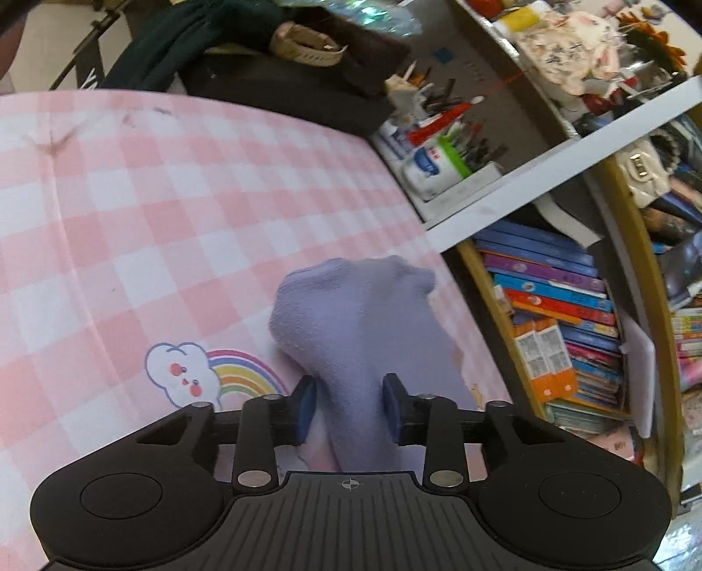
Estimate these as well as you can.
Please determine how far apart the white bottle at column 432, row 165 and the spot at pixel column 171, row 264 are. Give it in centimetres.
47.5
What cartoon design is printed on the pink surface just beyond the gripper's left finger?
A cloud with a rainbow
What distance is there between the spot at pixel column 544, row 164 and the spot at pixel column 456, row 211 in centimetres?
15.8
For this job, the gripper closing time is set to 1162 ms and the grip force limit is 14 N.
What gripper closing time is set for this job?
The gripper closing time is set to 1162 ms.
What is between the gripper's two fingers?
A soft purple cloth
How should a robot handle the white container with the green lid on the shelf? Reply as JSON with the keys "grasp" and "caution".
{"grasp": "hold it around the sides of the body", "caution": "avoid knocking over the items beside it"}
